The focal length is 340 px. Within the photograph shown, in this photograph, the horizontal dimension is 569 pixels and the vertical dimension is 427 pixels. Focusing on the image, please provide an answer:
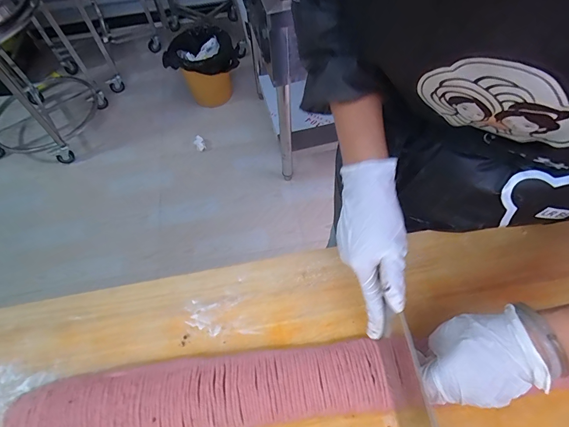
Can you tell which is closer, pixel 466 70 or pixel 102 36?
pixel 466 70

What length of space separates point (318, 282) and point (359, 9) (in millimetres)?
307

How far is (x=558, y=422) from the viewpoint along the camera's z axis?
35.2cm

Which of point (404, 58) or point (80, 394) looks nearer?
point (404, 58)

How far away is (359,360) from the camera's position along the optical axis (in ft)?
1.211

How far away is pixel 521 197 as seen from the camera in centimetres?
38.8

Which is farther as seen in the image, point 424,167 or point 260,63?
point 260,63

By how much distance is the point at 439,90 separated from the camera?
0.869 ft

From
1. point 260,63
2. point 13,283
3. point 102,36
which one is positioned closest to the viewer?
point 13,283

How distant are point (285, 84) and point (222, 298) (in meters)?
0.843

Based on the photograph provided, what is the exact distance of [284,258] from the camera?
0.467 metres

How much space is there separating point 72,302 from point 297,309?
300 mm

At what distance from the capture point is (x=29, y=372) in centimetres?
40.7

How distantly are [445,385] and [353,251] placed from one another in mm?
139

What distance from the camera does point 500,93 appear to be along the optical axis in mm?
228

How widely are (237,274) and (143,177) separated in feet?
4.363

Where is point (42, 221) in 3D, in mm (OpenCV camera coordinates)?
(-1070, 34, 1502)

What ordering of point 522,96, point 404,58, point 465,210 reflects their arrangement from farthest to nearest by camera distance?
point 465,210, point 404,58, point 522,96

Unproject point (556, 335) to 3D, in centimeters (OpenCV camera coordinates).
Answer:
(21.7, 9.7, 27.1)

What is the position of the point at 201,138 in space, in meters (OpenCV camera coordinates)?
(-0.419, -0.379, 1.725)

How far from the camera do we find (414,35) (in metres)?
0.234

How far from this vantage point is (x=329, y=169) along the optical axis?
1491 mm

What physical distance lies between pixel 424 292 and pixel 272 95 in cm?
141.5
